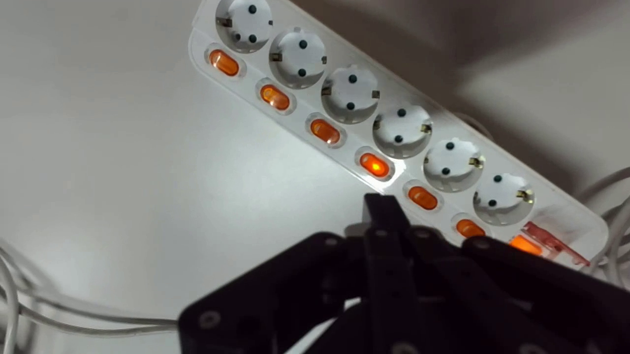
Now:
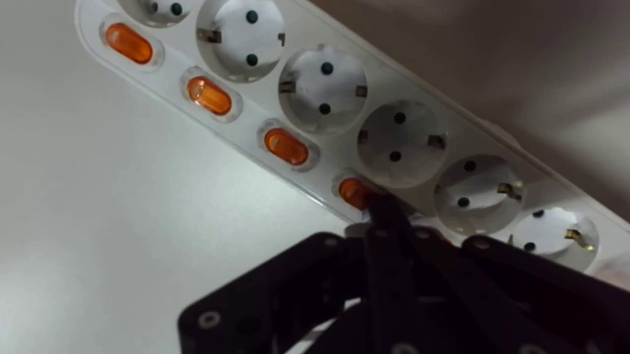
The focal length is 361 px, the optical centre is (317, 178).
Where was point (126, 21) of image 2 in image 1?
[222, 48]
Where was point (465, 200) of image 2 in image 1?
[447, 170]
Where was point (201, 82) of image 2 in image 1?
[270, 88]
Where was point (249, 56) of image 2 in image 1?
[300, 70]
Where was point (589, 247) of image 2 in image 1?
[530, 200]
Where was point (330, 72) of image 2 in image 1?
[354, 81]
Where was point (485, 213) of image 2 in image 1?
[460, 178]
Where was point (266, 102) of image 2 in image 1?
[312, 101]
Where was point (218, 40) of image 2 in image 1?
[280, 59]
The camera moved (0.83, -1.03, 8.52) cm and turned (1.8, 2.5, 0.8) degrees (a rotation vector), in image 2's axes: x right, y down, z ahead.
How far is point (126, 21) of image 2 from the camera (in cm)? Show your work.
Same point in image 1: (222, 48)
Lens distortion: small
Without the rotation = (222, 48) rotated by (-1.8, -2.5, -0.8) degrees = (204, 61)
Parallax in x = 204 − 126 = 78 px
Pixels from centre = 204 − 317 = -113 px
Depth = (focal length × move right − pixels from centre × move ahead) / parallax = (361 × 0.83 − (-113) × 8.52) / 78 = (299.63 − (-962.76)) / 78 = 1262.39 / 78 = 16.2 cm
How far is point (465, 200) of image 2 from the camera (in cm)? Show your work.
Same point in image 1: (447, 170)
Lens distortion: small
Without the rotation = (447, 170) rotated by (-1.8, -2.5, -0.8) degrees = (429, 180)
Parallax in x = 429 − 465 = -36 px
Pixels from centre = 429 − 317 = 112 px
Depth = (focal length × move right − pixels from centre × move ahead) / parallax = (361 × 0.83 − 112 × 8.52) / (-36) = (299.63 − 954.24) / (-36) = -654.61 / (-36) = 18.2 cm
